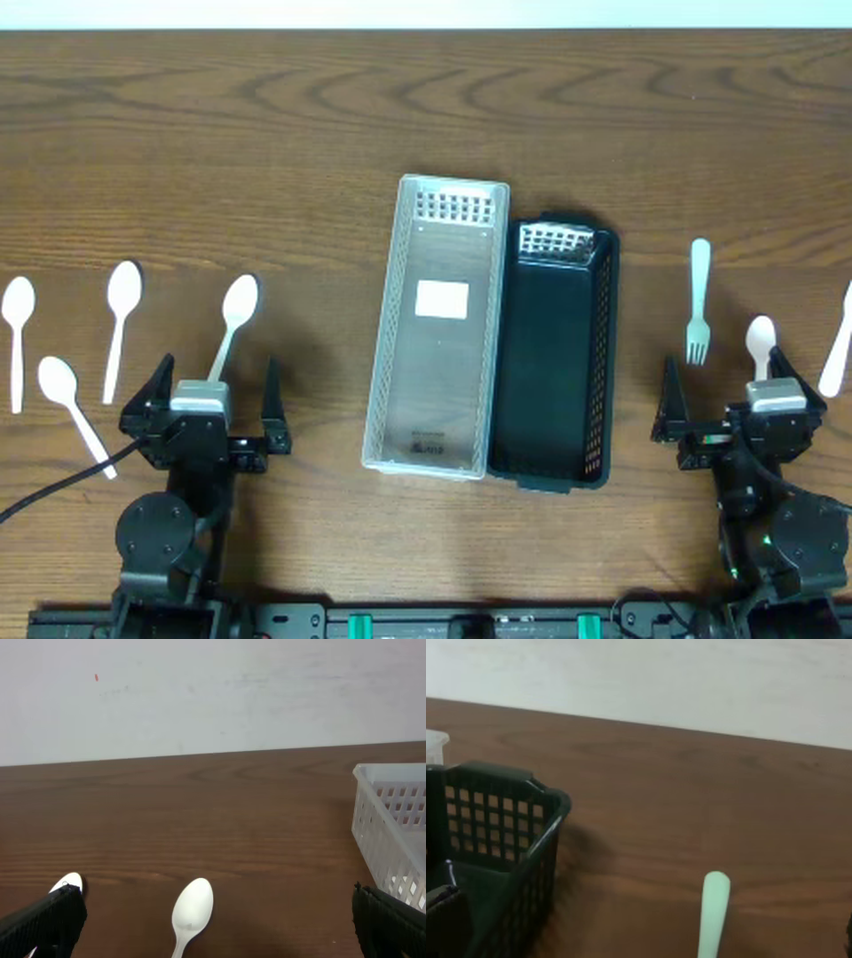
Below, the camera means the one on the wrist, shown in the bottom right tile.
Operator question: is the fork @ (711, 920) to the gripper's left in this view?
No
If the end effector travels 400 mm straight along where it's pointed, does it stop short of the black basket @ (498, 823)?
No
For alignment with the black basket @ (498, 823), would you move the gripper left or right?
Left
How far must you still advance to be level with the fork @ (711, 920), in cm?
16.4 cm
